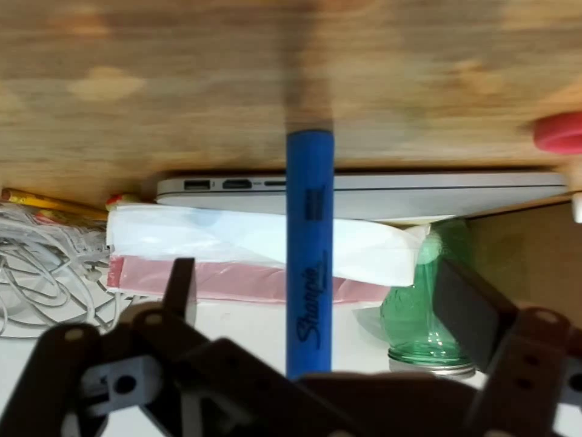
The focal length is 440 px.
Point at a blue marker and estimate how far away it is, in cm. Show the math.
Position in the image: (309, 143)
Opposite edges: (287, 255), (331, 255)
Apparent size = 331 − 287 = 44 px
Real size ≈ 1.6 cm
Depth = focal length × real size ÷ apparent size = 440 × 1.6 ÷ 44 = 16.0 cm
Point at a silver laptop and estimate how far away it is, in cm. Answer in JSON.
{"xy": [425, 196], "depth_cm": 23.9}
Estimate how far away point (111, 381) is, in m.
0.112
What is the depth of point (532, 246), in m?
0.404
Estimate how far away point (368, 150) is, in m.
0.194
